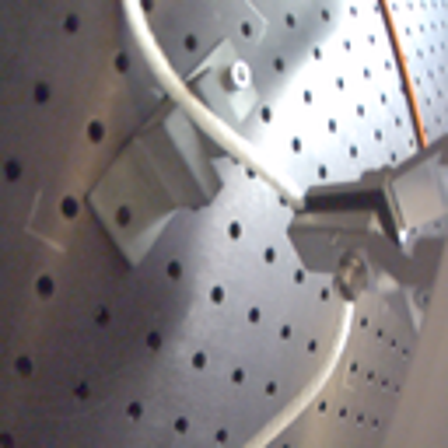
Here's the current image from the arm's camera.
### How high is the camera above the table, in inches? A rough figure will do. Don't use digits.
six inches

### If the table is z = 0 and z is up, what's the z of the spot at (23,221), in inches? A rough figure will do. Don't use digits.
zero inches

